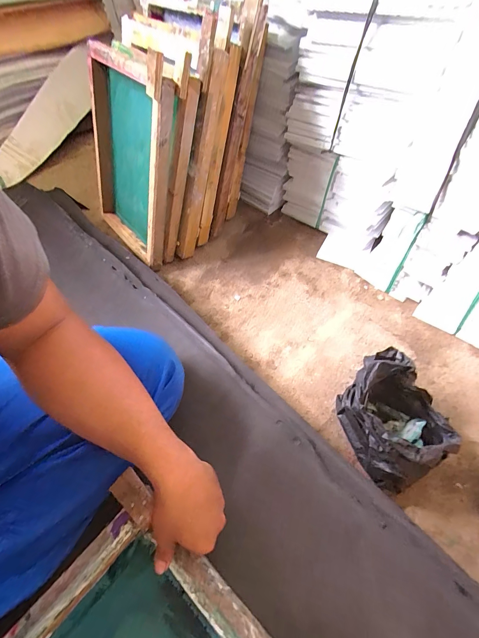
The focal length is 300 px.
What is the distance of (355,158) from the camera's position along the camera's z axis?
2.032 feet

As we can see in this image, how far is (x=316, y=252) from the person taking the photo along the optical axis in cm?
78.4

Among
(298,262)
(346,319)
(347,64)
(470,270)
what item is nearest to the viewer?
(347,64)

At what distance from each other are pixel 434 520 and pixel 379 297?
0.424 m

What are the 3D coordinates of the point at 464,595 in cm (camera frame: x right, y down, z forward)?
(25.8, 31.7, 34.9)

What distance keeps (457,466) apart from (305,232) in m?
0.599

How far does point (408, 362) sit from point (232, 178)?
593 millimetres

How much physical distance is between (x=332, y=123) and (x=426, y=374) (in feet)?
1.723

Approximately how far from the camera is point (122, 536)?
39.4cm

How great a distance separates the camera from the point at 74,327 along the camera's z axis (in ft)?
1.145

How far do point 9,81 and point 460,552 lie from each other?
5.486 feet

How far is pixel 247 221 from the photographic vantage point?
875mm

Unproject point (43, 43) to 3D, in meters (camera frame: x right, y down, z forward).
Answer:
(-0.682, -0.962, 1.063)

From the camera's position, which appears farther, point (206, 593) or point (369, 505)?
point (369, 505)

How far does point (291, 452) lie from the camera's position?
17.87 inches

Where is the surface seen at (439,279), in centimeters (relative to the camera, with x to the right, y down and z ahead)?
(39.9, -7.9, 60.7)

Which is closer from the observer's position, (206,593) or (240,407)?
(206,593)

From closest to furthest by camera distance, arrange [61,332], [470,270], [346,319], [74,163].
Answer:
[61,332]
[470,270]
[346,319]
[74,163]

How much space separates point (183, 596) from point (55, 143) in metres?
1.238

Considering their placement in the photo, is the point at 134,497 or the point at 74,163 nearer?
the point at 134,497

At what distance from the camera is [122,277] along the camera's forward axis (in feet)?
2.189

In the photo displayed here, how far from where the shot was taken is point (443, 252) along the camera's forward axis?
1.826ft

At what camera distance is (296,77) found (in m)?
0.574
